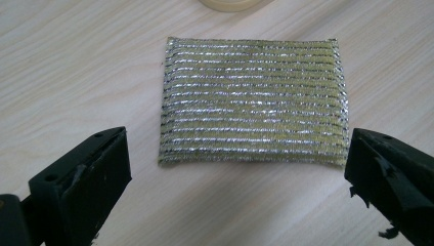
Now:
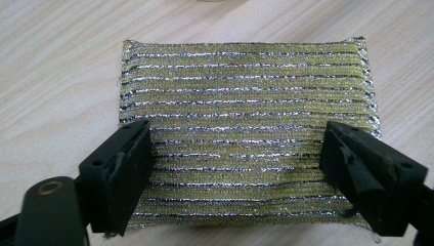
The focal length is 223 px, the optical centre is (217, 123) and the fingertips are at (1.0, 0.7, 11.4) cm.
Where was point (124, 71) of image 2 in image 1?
[167, 57]
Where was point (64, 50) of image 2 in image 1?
[121, 43]
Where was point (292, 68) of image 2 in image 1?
[285, 56]
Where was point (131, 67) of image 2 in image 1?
[173, 54]
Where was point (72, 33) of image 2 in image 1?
[127, 31]
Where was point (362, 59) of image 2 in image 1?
[335, 54]
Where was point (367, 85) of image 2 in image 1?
[339, 71]
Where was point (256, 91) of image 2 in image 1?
[260, 71]
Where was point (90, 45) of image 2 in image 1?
[140, 40]
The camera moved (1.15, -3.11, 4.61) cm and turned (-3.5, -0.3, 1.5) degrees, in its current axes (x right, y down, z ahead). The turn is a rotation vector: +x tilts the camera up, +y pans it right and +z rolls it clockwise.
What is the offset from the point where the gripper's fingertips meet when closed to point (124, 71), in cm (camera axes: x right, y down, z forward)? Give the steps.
Match in image 1: (167, 57)
Lens distortion: small
Without the rotation = (167, 57) rotated by (3.5, 0.3, -1.5) degrees = (165, 43)
Parallax in x = 165 - 124 = 41 px
Pixels from centre = 165 - 217 = -52 px
Depth = (focal length * move right - pixels from centre * move ahead) / parallax = (223 * 1.15 - (-52) * 4.61) / 41 = (256.45 - (-239.72)) / 41 = 496.17 / 41 = 12.1 cm
Right of the camera = (x - centre x) * depth / focal length = (124 - 217) * 12.1 / 223 = -5.0 cm
Down from the camera = (y - centre y) * depth / focal length = (71 - 123) * 12.1 / 223 = -2.8 cm
From the fingertips = (right, down, depth) - fingertips = (-5.0, -2.8, 12.1) - (1.0, 0.7, 11.4) = (-6.0, -3.5, 0.7) cm
Between the fingers? no
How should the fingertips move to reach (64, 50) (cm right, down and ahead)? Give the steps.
Match in image 1: (121, 43)
Lens distortion: small
Without the rotation = (121, 43) rotated by (3.5, 0.3, -1.5) degrees = (118, 30)
Parallax in x = 118 - 64 = 54 px
Pixels from centre = 118 - 217 = -99 px
Depth = (focal length * move right - pixels from centre * move ahead) / parallax = (223 * 1.15 - (-99) * 4.61) / 54 = (256.45 - (-456.39)) / 54 = 712.84 / 54 = 13.2 cm
Right of the camera = (x - centre x) * depth / focal length = (64 - 217) * 13.2 / 223 = -9.1 cm
Down from the camera = (y - centre y) * depth / focal length = (50 - 123) * 13.2 / 223 = -4.3 cm
From the fingertips = (right, down, depth) - fingertips = (-9.1, -4.3, 13.2) - (1.0, 0.7, 11.4) = (-10.1, -5.0, 1.8) cm
Between the fingers? no
